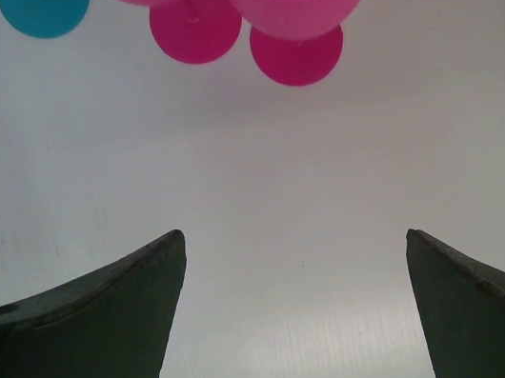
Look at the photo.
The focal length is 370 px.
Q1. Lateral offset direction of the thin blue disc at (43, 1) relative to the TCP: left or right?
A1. left

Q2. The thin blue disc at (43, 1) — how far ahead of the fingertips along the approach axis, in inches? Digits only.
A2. 9.0

